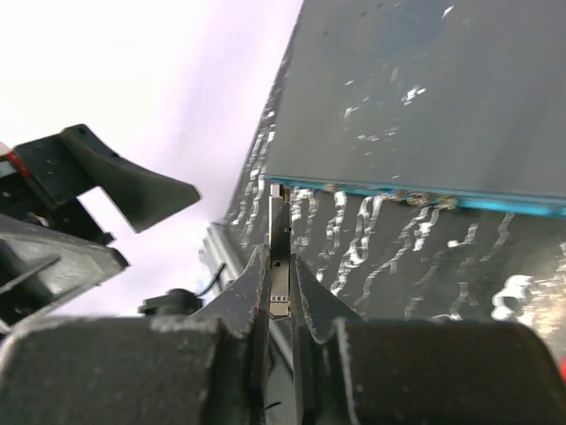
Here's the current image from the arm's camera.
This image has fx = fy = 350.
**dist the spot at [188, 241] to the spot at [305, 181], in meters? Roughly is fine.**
0.46

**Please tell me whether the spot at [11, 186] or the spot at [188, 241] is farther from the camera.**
spot at [188, 241]

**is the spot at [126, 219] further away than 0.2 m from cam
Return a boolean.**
True

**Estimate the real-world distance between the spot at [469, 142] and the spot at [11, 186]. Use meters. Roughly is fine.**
0.32

